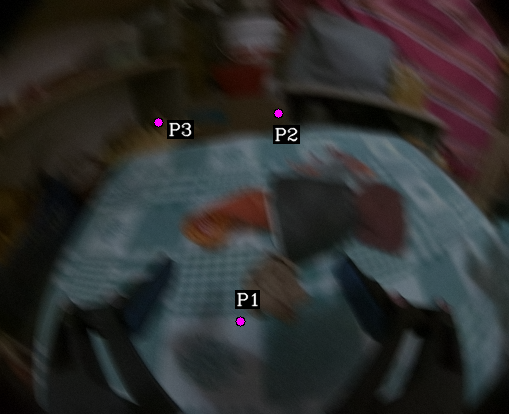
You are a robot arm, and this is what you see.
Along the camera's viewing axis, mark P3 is 0.614 m out.
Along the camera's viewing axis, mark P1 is 0.134 m out.
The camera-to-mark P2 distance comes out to 0.592 m.
